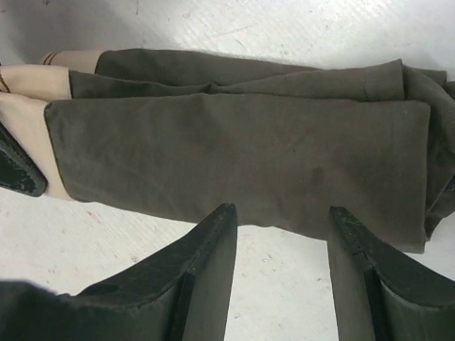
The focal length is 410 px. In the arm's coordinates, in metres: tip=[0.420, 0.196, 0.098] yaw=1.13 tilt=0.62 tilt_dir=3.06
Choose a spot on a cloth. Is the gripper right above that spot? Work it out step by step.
Cloth: pixel (179, 131)
Where the gripper would land: (312, 166)
Error right in the picture ≈ -0.069 m
Error up in the picture ≈ 0.016 m
Picture right, in the arm's axes = (cos(yaw), sin(yaw)) = (cos(1.13), sin(1.13)) = (0.427, 0.904)
Picture up, in the arm's axes = (-sin(yaw), cos(yaw)) = (-0.904, 0.427)
Move = error right × picture right + error up × picture up = -0.069 × (0.427, 0.904) + 0.016 × (-0.904, 0.427) = (-0.044, -0.056) m
New position = tip + move = (0.420, 0.196) + (-0.044, -0.056) = (0.376, 0.140) m
Distance to move = √((-0.044)² + (-0.056)²) = 0.071 m
Lined up (within 0.02 m)? 0.071 ≥ 0.02, so no
